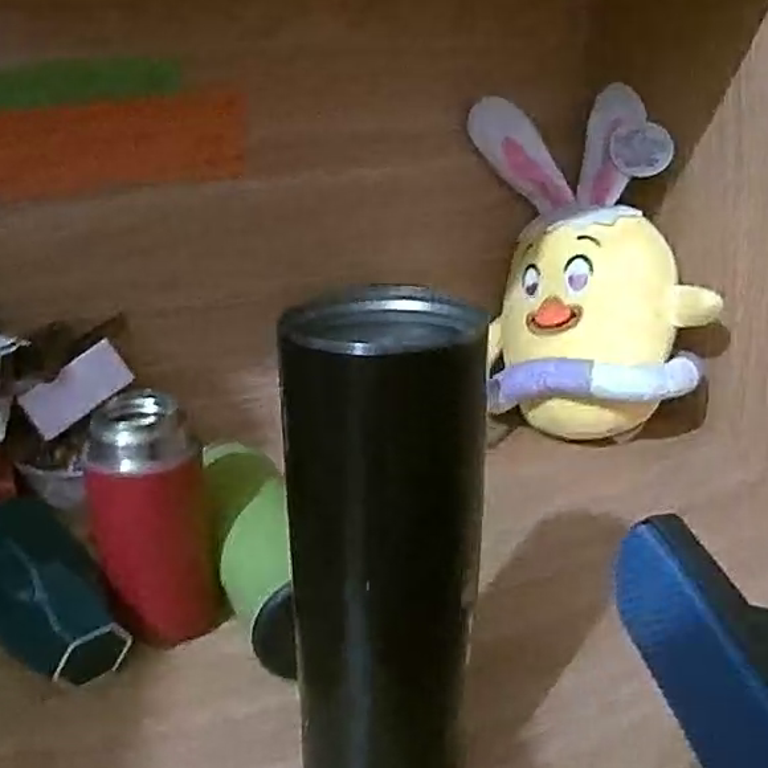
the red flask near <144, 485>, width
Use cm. Roughly 5.8 cm.
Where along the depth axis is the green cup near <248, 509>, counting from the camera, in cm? Roughly 42.6 cm.
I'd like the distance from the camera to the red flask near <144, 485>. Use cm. Roughly 37.5 cm.
